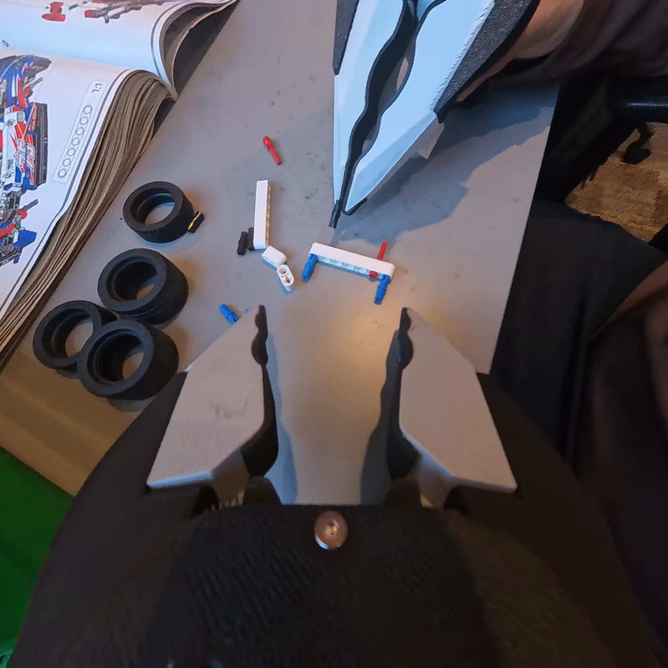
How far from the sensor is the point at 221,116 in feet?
0.76

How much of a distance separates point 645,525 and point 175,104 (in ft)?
1.45

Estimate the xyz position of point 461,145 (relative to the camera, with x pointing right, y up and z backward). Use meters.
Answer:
(0.094, 0.138, -0.205)

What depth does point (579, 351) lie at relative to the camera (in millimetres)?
227

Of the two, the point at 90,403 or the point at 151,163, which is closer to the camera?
the point at 90,403

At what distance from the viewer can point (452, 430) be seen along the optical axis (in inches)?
2.82

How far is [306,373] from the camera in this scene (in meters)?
0.16

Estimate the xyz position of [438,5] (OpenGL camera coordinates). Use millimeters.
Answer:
(46, 143, -122)

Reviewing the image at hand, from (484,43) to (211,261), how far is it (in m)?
0.18

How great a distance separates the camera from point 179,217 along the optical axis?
0.615 ft

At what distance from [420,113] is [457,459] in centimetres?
15.3

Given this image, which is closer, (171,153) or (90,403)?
(90,403)

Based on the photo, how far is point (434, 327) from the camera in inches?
6.52

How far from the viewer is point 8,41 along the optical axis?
239 millimetres

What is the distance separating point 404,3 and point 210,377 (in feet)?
0.60

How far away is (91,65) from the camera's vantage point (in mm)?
210

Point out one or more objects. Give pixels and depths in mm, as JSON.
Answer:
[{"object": "white beam", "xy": [352, 261], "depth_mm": 174}, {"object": "grey table", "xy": [325, 361], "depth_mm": 164}]

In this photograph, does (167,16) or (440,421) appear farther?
(167,16)
